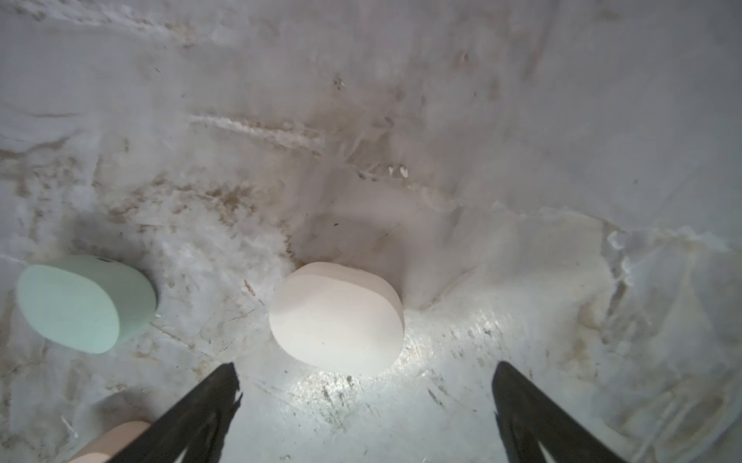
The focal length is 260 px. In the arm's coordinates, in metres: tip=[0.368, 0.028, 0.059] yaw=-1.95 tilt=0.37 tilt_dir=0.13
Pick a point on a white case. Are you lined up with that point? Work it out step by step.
White case: pixel (337, 317)
Where the gripper would land: (369, 353)
Error right in the picture ≈ -0.013 m
Error up in the picture ≈ 0.014 m
Picture right, in the arm's axes = (cos(yaw), sin(yaw)) = (cos(-1.95), sin(-1.95)) = (-0.370, -0.929)
Picture up, in the arm's axes = (-sin(yaw), cos(yaw)) = (0.929, -0.370)
Move = error right * picture right + error up * picture up = -0.013 * (-0.370, -0.929) + 0.014 * (0.929, -0.370) = (0.018, 0.007) m
Target = tip + move = (0.368, 0.028) + (0.018, 0.007) = (0.386, 0.035) m
Length of the move = sqrt(0.018^2 + 0.007^2) = 0.019 m
Lined up (within 0.02 m)? 0.019 < 0.02, so yes
